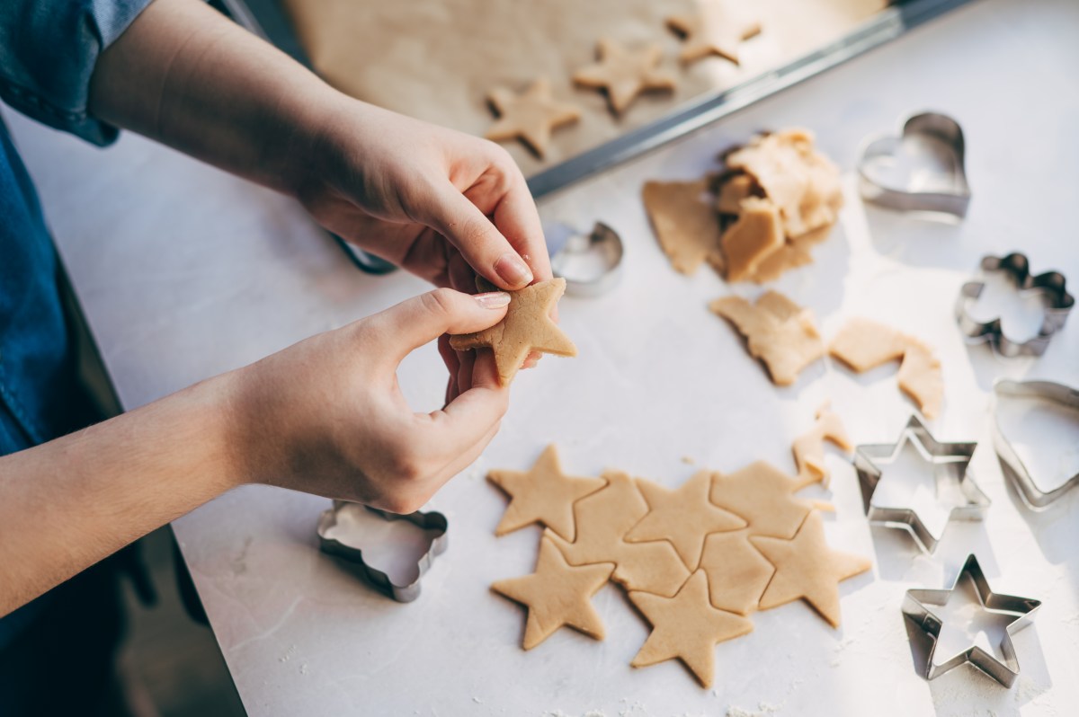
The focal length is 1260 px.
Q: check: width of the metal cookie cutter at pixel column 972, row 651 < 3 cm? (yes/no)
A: No.
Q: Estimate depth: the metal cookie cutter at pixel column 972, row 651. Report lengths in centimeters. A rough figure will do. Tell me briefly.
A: 62 cm or so.
